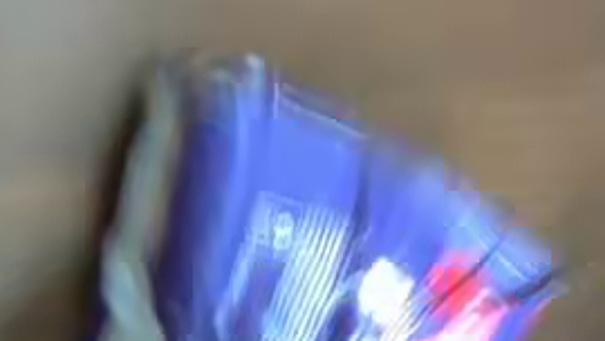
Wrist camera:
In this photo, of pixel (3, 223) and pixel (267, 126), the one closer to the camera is pixel (267, 126).
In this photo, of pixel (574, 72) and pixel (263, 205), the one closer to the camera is pixel (263, 205).
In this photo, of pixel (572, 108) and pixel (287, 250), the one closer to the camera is pixel (287, 250).
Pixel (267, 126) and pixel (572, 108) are 0.153 meters apart.
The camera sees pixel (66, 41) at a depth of 0.157 meters.
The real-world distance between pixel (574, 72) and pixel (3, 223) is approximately 0.179 meters.
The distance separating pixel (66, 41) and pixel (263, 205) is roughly 0.064 meters.
